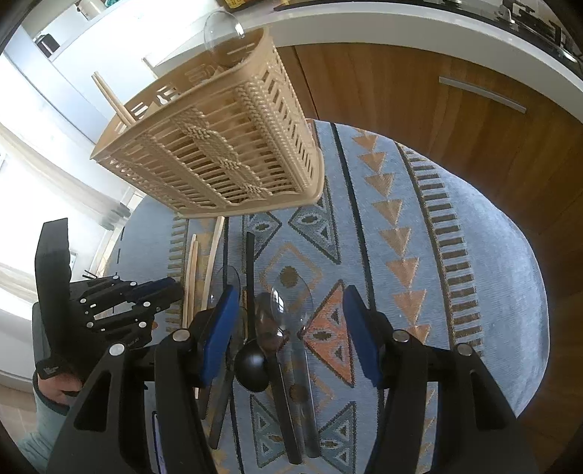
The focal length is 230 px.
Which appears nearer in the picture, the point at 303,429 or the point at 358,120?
the point at 303,429

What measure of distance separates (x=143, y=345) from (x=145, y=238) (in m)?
0.20

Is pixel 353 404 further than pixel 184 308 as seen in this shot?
No

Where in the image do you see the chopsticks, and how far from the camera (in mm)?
(192, 276), 240 mm

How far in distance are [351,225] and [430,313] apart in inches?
4.07

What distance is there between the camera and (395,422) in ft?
0.14

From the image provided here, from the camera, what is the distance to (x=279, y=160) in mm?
163

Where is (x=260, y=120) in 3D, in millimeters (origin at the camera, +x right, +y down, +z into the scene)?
(-18, -69, 125)

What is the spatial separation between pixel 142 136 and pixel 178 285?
0.16 meters

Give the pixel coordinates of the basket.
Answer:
(226, 149)

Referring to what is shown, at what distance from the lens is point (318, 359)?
0.17m

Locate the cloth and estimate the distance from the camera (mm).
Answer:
[462,261], 158 mm

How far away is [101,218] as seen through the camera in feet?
2.21

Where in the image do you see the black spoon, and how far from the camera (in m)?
[252,362], 0.151 m

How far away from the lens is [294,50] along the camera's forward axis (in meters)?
0.28

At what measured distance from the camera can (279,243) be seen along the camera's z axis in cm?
21.9

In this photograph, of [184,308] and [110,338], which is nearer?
[110,338]

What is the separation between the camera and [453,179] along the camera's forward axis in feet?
0.62

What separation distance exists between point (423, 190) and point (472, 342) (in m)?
0.14

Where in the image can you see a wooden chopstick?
[113, 101]

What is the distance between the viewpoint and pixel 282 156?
0.526 ft

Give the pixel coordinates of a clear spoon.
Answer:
[222,33]

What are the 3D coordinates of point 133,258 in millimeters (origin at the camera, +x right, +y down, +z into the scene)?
(-244, 33, 295)
